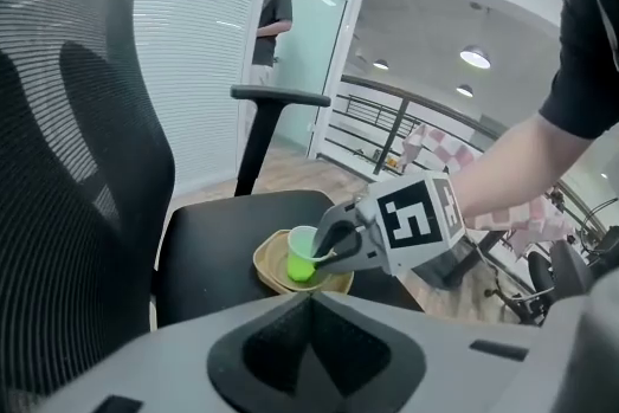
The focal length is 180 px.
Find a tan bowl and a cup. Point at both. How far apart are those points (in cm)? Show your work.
Tan bowl: pixel (270, 258), depth ≈ 32.1 cm
Cup: pixel (302, 266), depth ≈ 27.3 cm
Offset in the image plane ≈ 6.2 cm
Depth offset = 32.1 - 27.3 = 4.8 cm
Total distance = √(offset in the image plane² + depth offset²) = √(6.2² + 4.8²) = 7.8 cm
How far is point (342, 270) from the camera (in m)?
0.236
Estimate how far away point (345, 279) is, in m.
0.298
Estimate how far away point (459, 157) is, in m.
0.550
